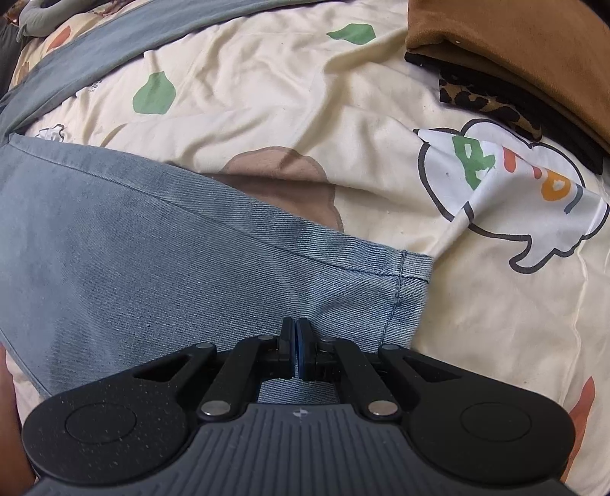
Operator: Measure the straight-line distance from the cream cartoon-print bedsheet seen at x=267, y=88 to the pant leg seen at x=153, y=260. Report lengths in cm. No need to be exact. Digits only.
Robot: 16
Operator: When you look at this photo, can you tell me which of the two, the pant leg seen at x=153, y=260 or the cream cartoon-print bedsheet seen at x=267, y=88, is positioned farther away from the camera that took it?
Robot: cream cartoon-print bedsheet
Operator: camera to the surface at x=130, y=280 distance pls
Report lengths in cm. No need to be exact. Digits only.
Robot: 16
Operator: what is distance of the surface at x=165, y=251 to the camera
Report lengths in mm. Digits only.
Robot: 156
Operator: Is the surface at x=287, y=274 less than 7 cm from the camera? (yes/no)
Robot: no
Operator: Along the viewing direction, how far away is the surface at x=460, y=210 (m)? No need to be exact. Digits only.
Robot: 0.13
